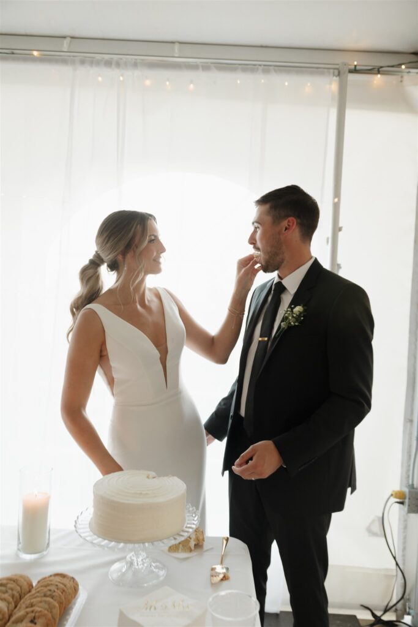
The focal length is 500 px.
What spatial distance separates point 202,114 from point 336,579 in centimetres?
297

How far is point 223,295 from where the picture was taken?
9.93 feet

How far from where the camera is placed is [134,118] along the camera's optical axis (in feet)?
9.95

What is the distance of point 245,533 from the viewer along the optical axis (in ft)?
7.21

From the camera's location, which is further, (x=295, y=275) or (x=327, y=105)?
(x=327, y=105)

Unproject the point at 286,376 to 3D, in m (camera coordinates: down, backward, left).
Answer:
(0.25, -1.98, -0.31)

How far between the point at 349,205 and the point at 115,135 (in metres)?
1.49

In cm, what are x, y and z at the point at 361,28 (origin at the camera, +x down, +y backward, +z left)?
(-160, -279, -86)

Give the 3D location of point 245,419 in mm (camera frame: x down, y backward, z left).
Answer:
(452, -2117, -154)

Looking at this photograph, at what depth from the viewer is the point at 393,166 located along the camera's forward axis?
3.05 m

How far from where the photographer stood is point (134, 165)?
3039 mm

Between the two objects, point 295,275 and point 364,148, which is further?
point 364,148

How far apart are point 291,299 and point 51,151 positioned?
190 centimetres

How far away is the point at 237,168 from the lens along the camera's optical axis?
3.03 metres

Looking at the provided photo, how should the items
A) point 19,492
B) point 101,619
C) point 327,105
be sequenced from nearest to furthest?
1. point 101,619
2. point 19,492
3. point 327,105

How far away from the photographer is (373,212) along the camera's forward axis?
3061 mm

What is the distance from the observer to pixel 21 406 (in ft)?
10.2

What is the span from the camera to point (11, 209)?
122 inches

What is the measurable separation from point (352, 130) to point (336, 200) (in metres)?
0.48

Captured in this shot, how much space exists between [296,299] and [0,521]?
2395 mm

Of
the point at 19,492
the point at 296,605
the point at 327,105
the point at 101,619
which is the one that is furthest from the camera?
the point at 327,105

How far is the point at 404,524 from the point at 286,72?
9.33 ft

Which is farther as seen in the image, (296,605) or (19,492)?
(296,605)
